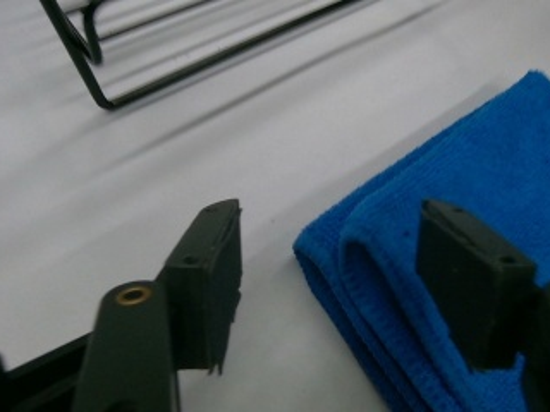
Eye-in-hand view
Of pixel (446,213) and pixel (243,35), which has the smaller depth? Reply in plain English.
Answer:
Looks like pixel (446,213).
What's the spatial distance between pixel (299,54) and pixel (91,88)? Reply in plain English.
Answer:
97 millimeters or so.
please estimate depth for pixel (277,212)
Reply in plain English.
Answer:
It's roughly 146 millimeters from the lens.
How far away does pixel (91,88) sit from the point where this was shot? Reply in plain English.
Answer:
Somewhere near 145 millimeters.
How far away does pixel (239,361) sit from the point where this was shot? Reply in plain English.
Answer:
Depth: 121 millimeters.
